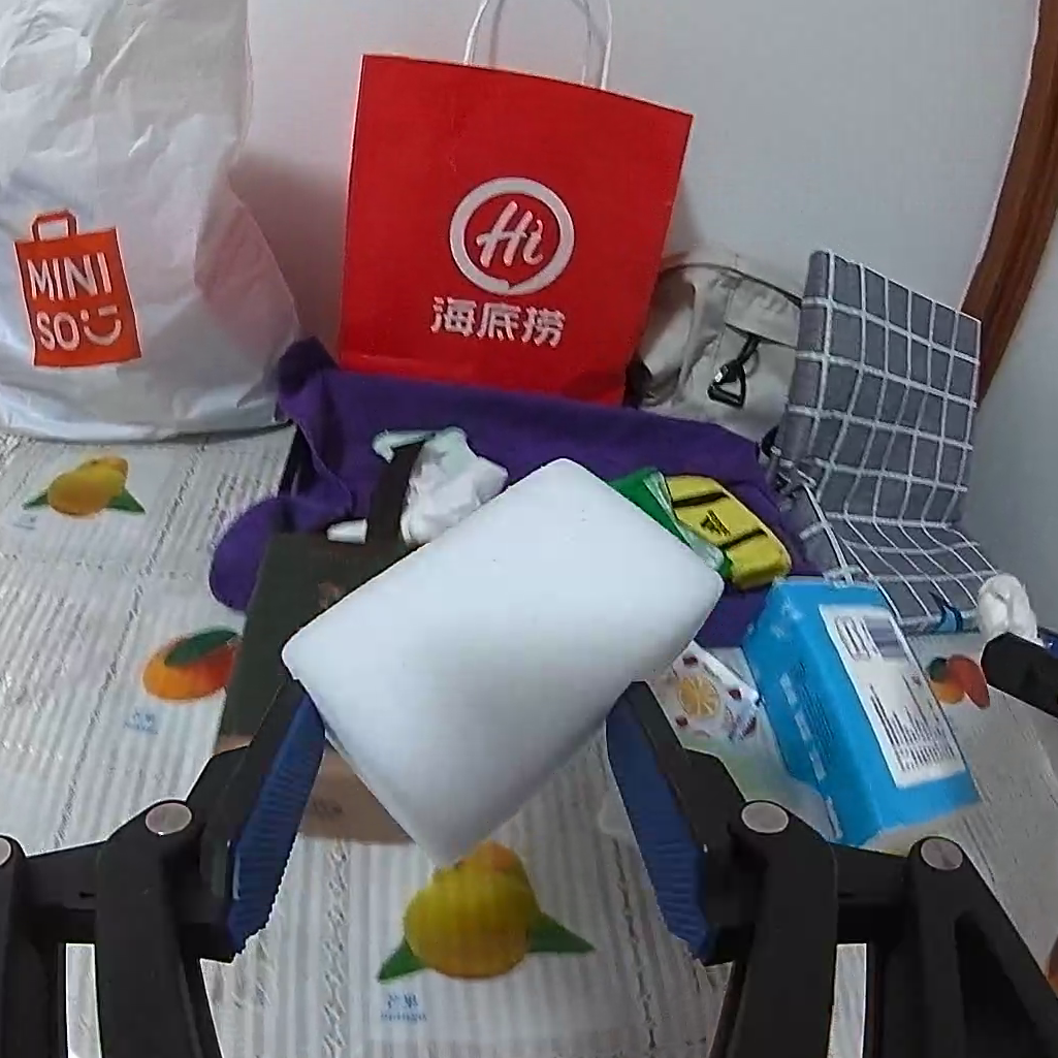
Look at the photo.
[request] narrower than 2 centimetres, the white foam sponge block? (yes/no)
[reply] No.
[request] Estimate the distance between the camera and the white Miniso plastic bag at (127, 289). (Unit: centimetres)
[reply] 31.3 centimetres or so.
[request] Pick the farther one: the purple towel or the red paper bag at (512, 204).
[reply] The purple towel is further.
